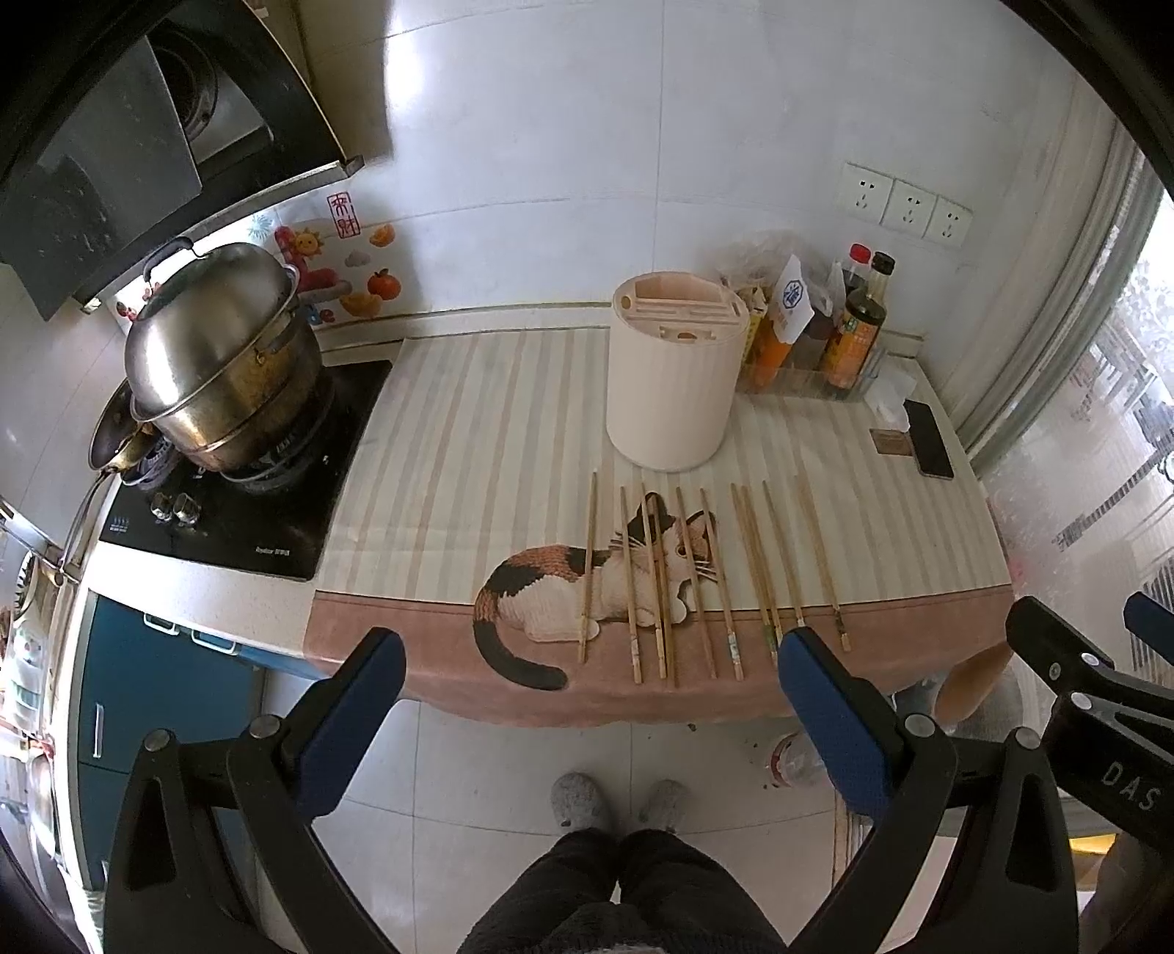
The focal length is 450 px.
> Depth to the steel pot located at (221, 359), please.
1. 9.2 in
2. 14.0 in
2. 14.0 in
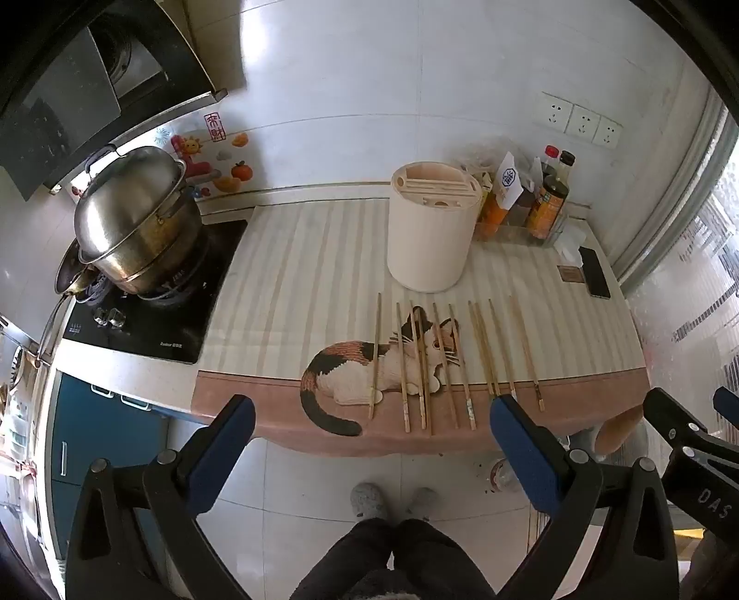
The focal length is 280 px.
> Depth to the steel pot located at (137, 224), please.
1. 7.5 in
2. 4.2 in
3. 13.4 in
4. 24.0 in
3. 13.4 in
